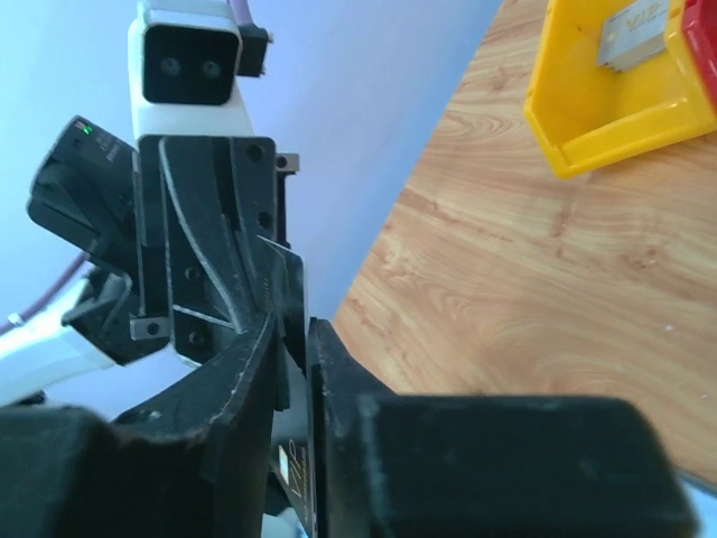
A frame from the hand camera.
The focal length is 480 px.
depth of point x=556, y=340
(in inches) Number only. 15.5
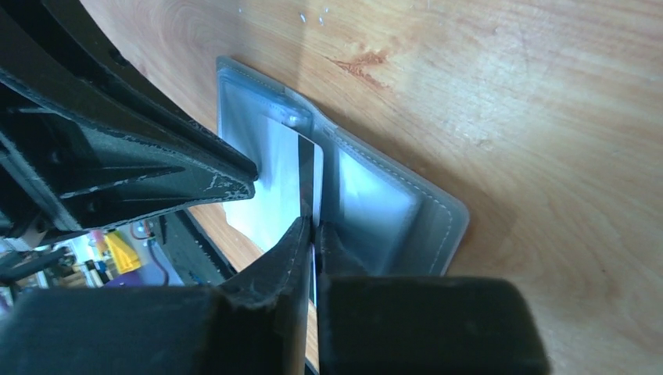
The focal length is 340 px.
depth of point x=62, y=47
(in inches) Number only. 5.0
